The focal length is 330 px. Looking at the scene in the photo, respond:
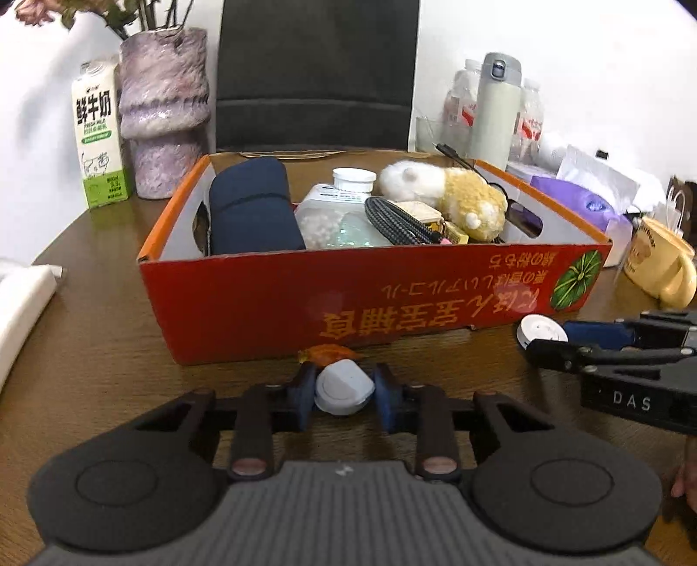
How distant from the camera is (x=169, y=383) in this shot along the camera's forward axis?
15.8 cm

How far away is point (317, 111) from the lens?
366 mm

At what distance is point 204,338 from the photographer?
158 mm

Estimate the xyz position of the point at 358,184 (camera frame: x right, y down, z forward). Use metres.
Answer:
(0.012, -0.097, 0.288)

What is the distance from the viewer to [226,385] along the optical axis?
0.16 meters

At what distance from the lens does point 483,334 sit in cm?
20.7

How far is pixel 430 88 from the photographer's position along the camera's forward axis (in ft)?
1.50

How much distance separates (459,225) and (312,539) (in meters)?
0.29

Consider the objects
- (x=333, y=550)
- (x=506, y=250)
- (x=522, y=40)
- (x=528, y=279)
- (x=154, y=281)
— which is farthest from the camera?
(x=522, y=40)

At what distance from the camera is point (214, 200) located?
0.25 meters

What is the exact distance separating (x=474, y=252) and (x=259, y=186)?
0.575ft

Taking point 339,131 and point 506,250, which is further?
point 339,131

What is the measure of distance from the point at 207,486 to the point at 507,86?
50.3 centimetres

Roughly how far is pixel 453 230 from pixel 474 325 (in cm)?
11.8

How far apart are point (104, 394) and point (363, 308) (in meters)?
0.16

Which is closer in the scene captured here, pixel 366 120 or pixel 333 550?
pixel 333 550

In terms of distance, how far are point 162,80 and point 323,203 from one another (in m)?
0.28

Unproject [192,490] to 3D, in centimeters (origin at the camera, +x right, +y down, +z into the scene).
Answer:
(-2.9, 3.8, 4.8)

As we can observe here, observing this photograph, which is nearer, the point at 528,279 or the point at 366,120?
the point at 528,279

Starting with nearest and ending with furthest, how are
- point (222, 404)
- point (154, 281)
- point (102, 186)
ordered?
point (222, 404) < point (154, 281) < point (102, 186)

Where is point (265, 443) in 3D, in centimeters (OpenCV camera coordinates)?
(-1.9, 3.5, 6.8)

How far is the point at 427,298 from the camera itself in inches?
6.89

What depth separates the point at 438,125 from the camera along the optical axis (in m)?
0.49
